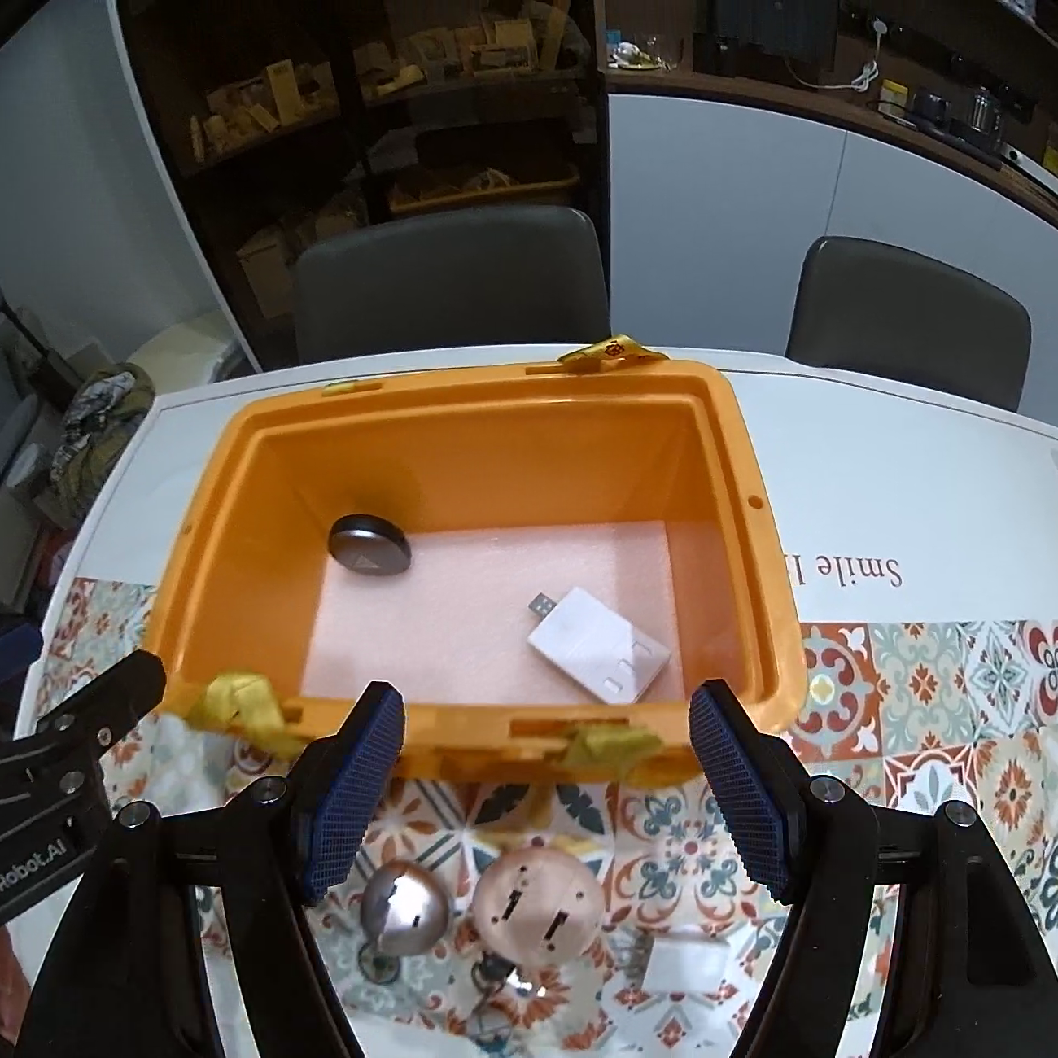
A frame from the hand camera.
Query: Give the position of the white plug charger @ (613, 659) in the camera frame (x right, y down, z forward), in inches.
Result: [1.5, 2.3, 11.4]
